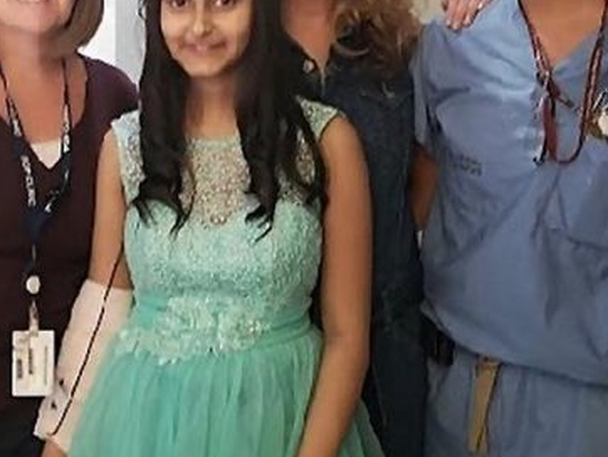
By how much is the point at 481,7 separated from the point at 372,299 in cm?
42

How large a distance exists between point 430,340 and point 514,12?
444 millimetres

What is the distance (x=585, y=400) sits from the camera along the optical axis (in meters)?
1.63

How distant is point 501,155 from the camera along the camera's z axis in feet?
5.43

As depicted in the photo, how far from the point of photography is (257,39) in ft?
5.25

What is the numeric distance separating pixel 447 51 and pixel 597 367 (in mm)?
448

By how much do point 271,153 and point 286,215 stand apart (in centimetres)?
8

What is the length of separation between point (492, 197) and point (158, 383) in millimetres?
473

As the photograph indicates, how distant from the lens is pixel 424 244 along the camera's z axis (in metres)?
1.79

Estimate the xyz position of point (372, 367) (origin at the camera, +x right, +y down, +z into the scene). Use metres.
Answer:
(0.09, 0.19, 1.81)

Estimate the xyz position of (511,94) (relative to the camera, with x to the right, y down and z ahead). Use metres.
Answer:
(0.26, -0.17, 1.66)

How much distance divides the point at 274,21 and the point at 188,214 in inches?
10.2

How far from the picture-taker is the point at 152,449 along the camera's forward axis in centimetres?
158

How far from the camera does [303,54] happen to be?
5.66ft

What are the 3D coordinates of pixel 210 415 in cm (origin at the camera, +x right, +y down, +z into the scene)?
(-11, 22, 157)

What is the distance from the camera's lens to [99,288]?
170cm

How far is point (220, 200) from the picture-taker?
5.27 ft

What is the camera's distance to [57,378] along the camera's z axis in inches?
67.0
